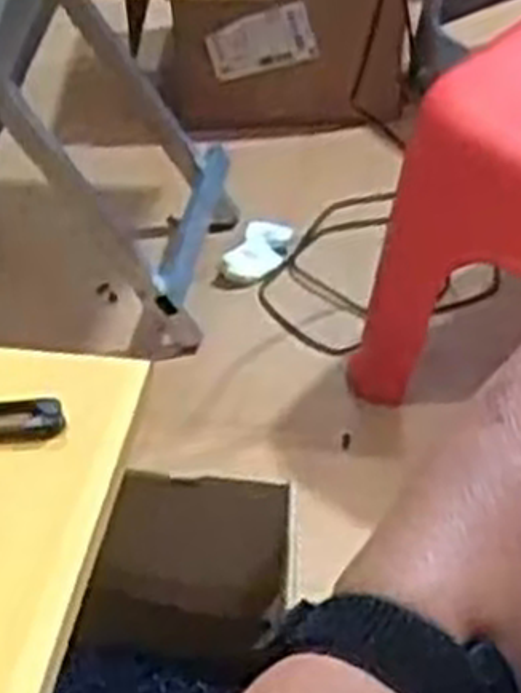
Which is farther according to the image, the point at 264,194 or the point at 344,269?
the point at 264,194

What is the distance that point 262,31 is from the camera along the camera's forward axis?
156.4 cm

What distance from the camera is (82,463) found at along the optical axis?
0.52 m

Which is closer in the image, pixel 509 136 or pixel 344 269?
pixel 509 136

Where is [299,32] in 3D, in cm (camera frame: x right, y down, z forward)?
(4.4, -38.2, 159.9)

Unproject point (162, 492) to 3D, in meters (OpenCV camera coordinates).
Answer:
(-0.067, 0.100, 0.847)

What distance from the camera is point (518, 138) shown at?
1268mm

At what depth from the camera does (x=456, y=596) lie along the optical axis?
1.056ft

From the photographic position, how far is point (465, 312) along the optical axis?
1.38 meters

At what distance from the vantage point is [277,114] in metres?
1.69

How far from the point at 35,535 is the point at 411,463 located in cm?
76.4

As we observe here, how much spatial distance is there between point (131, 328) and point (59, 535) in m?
0.87

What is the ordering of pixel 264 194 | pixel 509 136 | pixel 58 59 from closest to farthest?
pixel 509 136 < pixel 58 59 < pixel 264 194

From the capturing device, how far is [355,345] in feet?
4.40

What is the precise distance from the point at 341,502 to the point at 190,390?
22.7 cm

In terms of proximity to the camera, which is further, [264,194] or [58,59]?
[264,194]

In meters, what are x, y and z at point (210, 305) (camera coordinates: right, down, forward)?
(-0.057, -0.044, 1.400)

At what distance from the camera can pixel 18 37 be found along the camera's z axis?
109.8 cm

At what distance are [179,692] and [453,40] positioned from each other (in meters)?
1.05

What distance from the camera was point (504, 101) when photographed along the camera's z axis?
1229 millimetres

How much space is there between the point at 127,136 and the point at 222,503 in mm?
871

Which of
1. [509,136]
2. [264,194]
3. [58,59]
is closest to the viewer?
[509,136]

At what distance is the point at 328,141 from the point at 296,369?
17.46 inches
